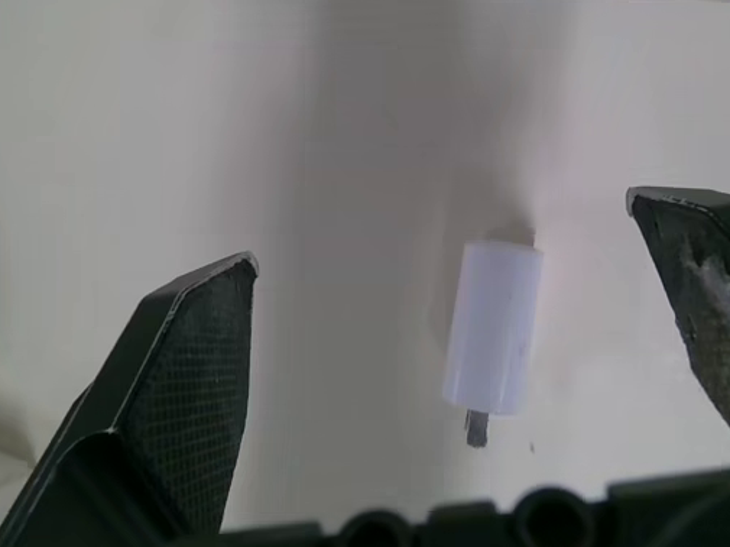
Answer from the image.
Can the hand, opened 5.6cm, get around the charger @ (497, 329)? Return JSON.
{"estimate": true}

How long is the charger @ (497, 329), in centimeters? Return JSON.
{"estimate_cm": 6.6}

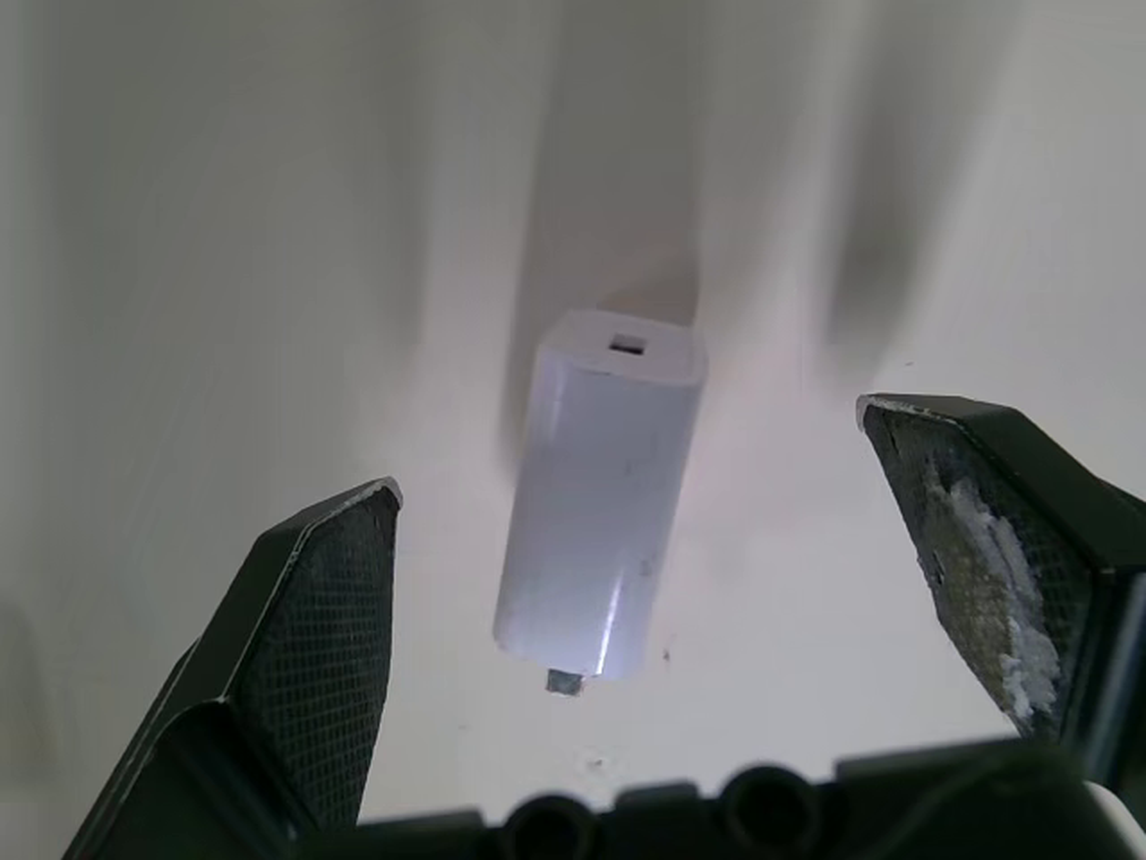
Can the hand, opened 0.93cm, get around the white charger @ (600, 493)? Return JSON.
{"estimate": false}

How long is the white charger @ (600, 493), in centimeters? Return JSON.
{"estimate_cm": 5.2}

